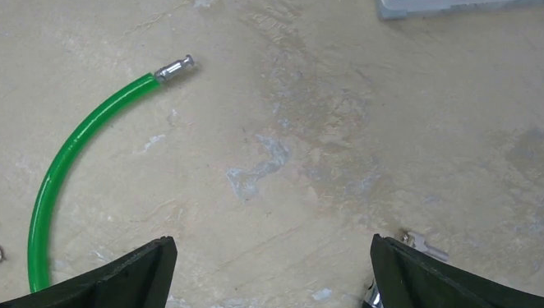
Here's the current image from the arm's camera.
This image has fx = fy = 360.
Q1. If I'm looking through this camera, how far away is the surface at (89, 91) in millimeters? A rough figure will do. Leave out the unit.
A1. 296

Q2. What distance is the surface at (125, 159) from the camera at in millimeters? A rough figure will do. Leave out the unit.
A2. 295

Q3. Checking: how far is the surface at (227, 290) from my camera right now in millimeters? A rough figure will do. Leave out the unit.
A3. 294

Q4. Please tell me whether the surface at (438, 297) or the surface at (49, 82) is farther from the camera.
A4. surface at (49, 82)

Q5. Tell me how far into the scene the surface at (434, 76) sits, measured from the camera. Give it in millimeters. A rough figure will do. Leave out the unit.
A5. 293

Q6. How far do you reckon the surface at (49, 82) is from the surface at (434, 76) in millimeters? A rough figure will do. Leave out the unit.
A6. 318

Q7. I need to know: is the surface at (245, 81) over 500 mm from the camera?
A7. no

